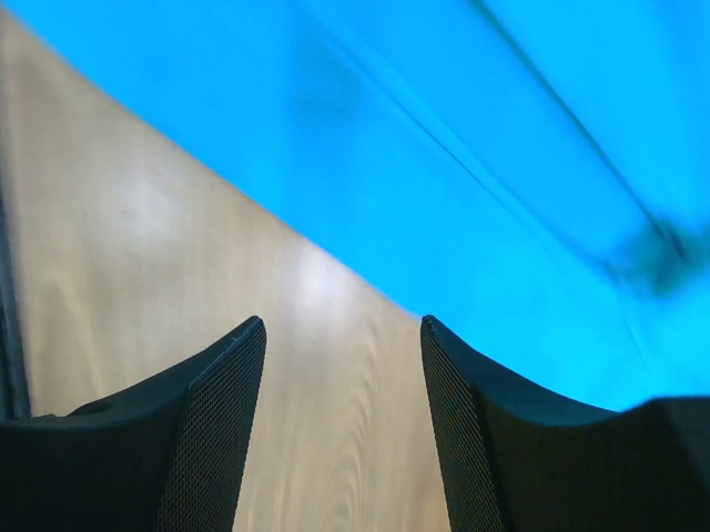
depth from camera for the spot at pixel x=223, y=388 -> 10.3 cm.
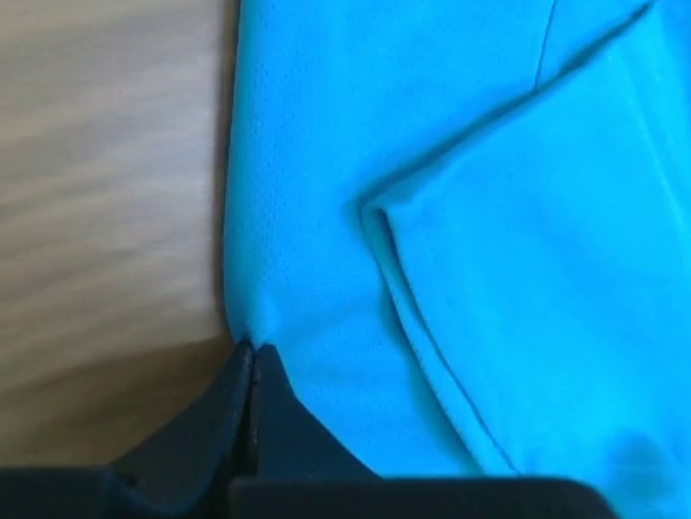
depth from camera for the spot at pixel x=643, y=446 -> 21.0 cm.
